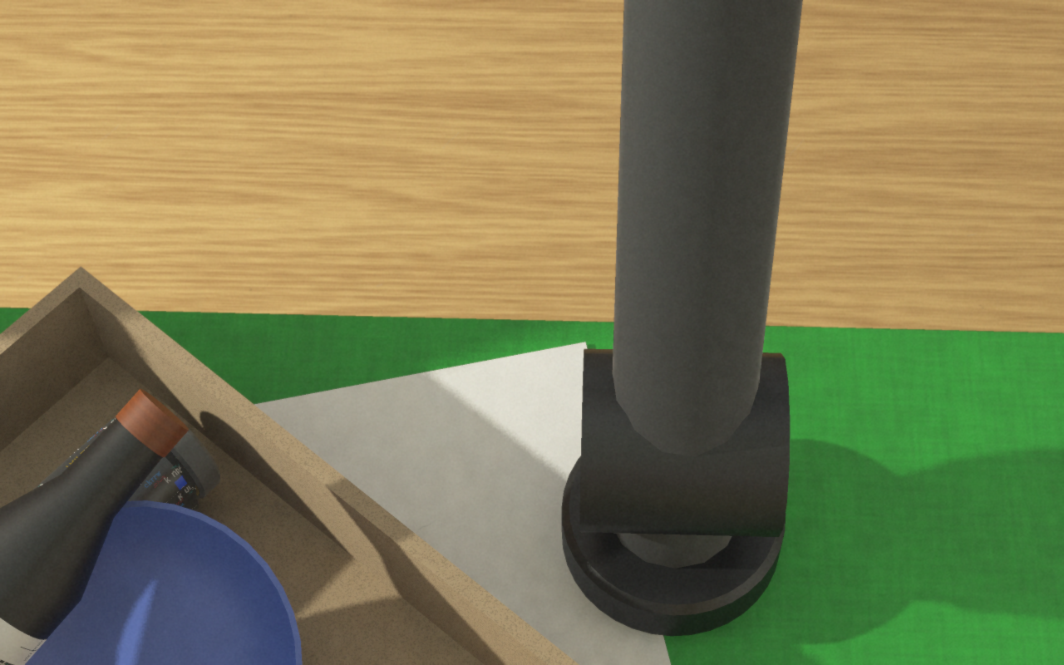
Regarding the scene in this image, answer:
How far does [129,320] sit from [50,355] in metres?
0.059

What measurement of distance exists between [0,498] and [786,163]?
1.074 meters

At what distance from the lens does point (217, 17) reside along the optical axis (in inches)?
78.14

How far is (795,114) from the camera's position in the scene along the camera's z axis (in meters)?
1.899

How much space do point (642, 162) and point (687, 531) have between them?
0.710 feet

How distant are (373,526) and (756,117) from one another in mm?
310

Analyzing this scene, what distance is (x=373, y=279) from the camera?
179.8 cm

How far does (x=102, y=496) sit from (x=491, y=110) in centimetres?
112.8

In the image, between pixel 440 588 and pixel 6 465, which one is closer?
pixel 440 588

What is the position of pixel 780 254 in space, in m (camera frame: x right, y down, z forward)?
(0.248, -0.077, 1.805)

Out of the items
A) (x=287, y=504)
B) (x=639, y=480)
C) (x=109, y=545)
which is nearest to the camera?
(x=639, y=480)

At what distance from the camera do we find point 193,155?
6.185 feet

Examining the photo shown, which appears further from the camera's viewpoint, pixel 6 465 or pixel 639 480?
pixel 6 465

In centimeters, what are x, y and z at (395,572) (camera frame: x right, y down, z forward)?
(-7.0, 12.2, 92.2)

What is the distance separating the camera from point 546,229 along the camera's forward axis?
5.994 ft

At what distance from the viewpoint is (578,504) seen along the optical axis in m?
0.938

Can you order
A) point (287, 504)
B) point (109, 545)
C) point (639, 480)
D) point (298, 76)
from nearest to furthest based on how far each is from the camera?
point (639, 480) < point (109, 545) < point (287, 504) < point (298, 76)

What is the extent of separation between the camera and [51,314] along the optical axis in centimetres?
96.2

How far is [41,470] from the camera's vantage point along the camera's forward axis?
991 mm

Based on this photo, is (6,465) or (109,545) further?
(6,465)

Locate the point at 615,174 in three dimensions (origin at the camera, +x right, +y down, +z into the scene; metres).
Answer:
(0.086, -0.163, 1.862)

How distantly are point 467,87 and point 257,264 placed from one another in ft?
1.001

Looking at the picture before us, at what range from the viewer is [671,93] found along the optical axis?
2.269 feet
